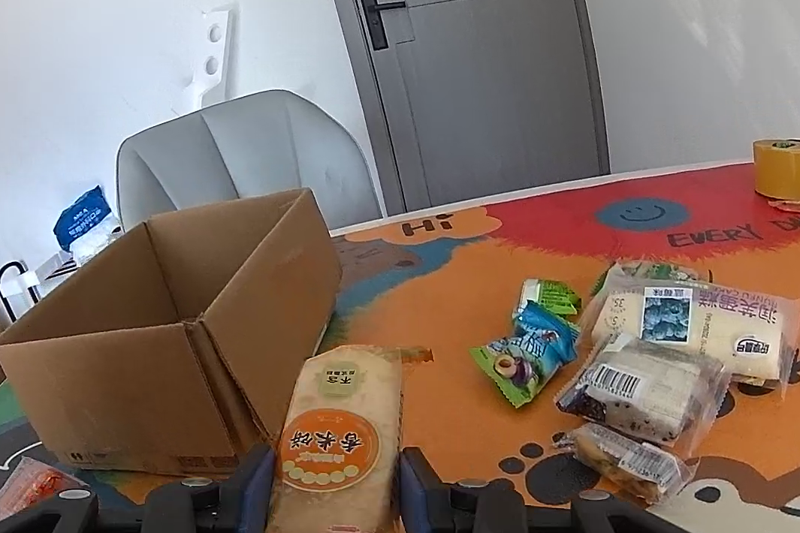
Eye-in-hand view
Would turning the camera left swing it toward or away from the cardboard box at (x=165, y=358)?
Toward.
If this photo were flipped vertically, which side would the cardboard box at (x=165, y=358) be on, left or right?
Left.
